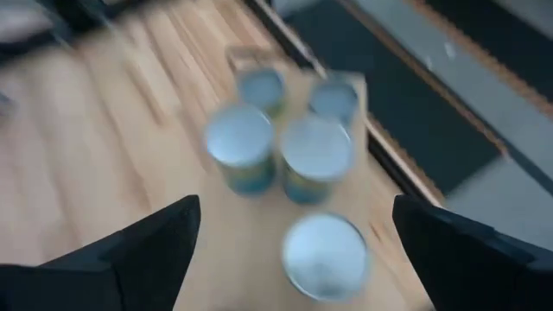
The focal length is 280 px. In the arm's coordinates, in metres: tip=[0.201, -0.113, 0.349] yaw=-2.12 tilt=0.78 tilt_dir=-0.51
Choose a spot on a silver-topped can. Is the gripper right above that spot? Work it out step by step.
Silver-topped can: pixel (325, 250)
Spot straight below the gripper: (293, 246)
Error right in the picture ≈ 0.025 m
Error up in the picture ≈ -0.003 m
Picture right, in the arm's axes = (cos(yaw), sin(yaw)) = (cos(-2.12), sin(-2.12)) = (-0.522, -0.853)
Picture up, in the arm's axes = (-sin(yaw), cos(yaw)) = (0.853, -0.522)
Move = error right · picture right + error up · picture up = 0.025 · (-0.522, -0.853) + (-0.003) · (0.853, -0.522) = (-0.016, -0.020) m
New position = tip + move = (0.201, -0.113) + (-0.016, -0.020) = (0.185, -0.133) m
Length of the move = √((-0.016)² + (-0.020)²) = 0.026 m
Lined up (within 0.02 m)? 0.026 ≥ 0.02, so no
